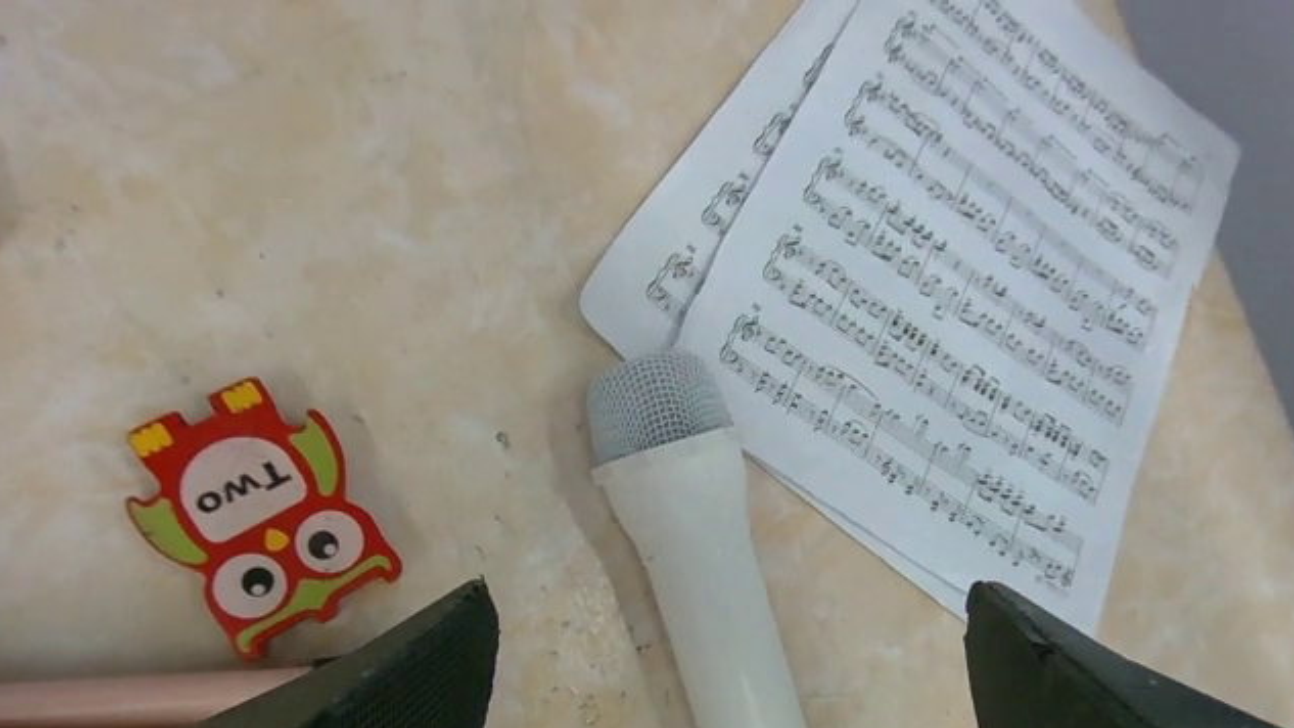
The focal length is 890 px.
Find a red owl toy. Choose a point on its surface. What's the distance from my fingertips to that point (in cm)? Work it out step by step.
Where the fingertips would meet: pixel (732, 606), depth ≈ 14.9 cm
Red owl toy: pixel (250, 516), depth ≈ 24.0 cm
Ahead = object depth − fingertip depth = 24.0 − 14.9 = 9.1 cm
Right of the fingertips ≈ -13.2 cm
Down from the fingertips ≈ -1.2 cm
Total distance = √(ahead² + right² + down²) = √(9.1² + (-13.2)² + (-1.2)²) = 16.1 cm
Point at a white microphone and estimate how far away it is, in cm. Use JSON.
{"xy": [671, 475], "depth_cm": 26.2}
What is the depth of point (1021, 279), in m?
0.39
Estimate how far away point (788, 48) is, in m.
0.36
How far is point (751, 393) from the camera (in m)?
0.33
